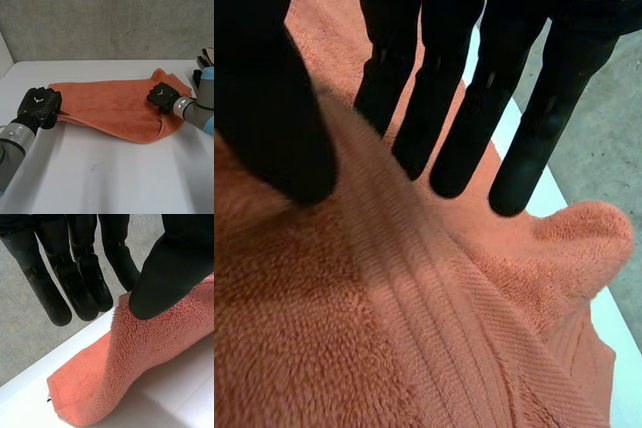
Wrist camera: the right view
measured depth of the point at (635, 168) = 45.1 cm
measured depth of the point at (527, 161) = 12.0 cm
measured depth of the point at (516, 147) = 12.1 cm
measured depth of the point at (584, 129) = 49.0 cm
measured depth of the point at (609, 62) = 47.9 cm
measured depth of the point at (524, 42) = 11.4 cm
